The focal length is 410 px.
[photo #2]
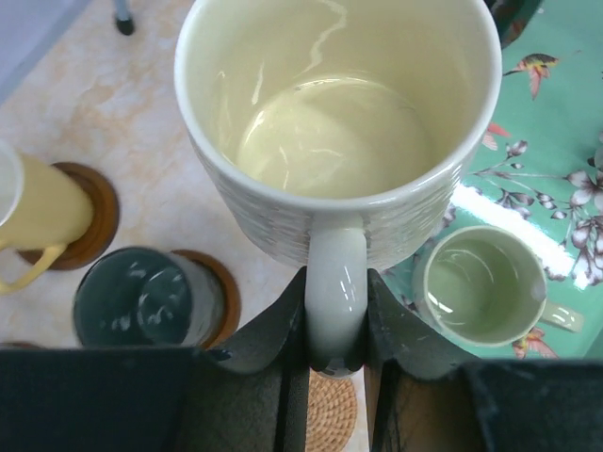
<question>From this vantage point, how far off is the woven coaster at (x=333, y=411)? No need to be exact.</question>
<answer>roughly 36 cm</answer>
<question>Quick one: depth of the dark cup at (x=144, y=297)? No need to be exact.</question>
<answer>roughly 38 cm</answer>
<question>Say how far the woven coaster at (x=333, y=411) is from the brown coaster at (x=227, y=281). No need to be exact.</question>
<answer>roughly 15 cm</answer>
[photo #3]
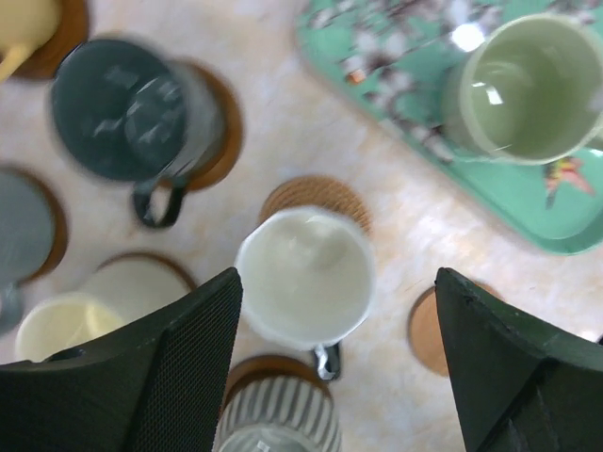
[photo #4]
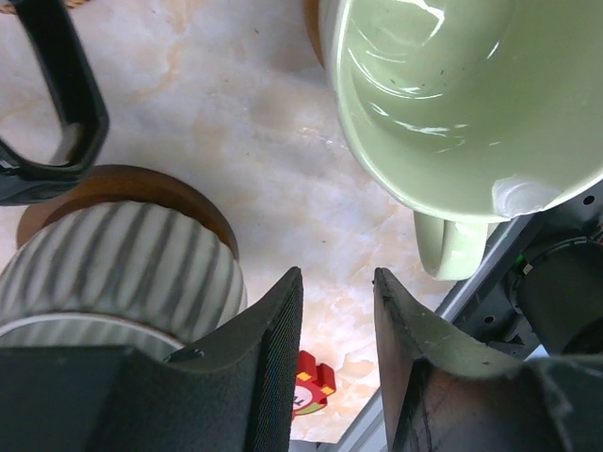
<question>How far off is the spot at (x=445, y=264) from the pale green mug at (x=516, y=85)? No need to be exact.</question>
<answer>roughly 8 cm</answer>
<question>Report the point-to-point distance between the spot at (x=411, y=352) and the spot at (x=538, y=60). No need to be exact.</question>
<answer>roughly 13 cm</answer>
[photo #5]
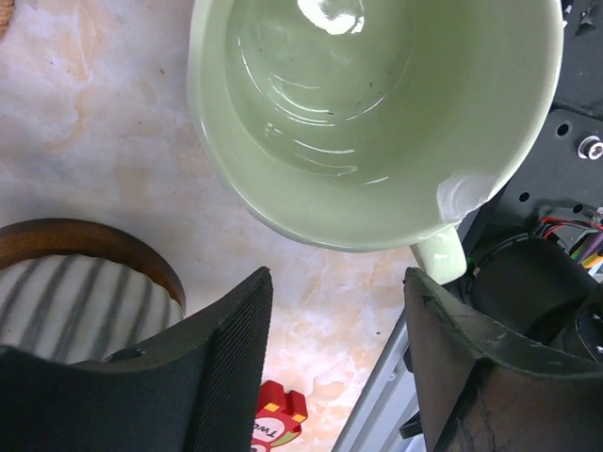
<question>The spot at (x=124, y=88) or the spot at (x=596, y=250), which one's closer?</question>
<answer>the spot at (x=124, y=88)</answer>
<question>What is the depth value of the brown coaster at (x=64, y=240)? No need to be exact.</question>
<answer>roughly 20 cm</answer>
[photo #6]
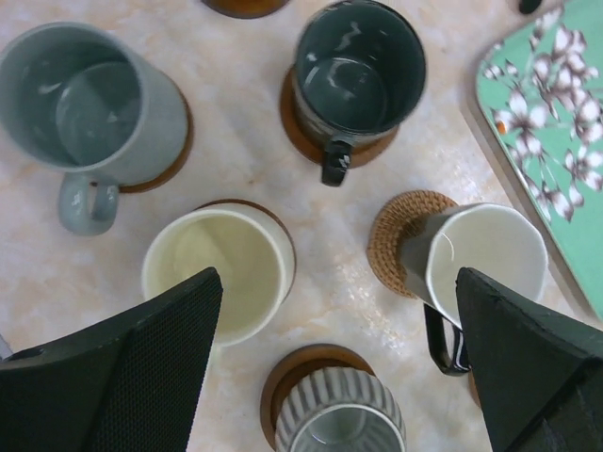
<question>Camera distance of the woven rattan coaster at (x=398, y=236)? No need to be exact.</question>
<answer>roughly 36 cm</answer>
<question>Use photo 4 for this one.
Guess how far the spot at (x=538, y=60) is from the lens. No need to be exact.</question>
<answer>roughly 14 cm</answer>
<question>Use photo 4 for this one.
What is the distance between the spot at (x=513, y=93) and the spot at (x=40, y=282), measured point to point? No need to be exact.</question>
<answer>roughly 18 cm</answer>
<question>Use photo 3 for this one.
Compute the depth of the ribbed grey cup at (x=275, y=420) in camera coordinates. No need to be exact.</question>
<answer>roughly 30 cm</answer>
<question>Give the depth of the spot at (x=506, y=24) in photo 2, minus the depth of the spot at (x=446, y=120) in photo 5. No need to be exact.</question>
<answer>20 cm</answer>
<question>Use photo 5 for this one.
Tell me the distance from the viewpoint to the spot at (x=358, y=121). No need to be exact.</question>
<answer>roughly 18 cm</answer>
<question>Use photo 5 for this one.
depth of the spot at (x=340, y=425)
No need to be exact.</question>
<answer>roughly 33 cm</answer>
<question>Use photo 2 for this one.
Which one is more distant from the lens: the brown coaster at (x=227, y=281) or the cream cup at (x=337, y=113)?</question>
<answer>the brown coaster</answer>
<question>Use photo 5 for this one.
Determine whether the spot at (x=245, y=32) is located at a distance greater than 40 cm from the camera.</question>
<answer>no</answer>
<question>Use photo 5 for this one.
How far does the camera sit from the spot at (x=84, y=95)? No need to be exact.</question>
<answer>roughly 17 cm</answer>
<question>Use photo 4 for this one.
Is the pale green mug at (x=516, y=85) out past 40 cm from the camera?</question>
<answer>no</answer>
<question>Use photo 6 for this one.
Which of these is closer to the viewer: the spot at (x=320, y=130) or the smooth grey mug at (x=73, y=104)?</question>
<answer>the spot at (x=320, y=130)</answer>
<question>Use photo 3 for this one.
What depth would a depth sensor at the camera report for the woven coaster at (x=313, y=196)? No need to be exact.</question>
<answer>roughly 34 cm</answer>
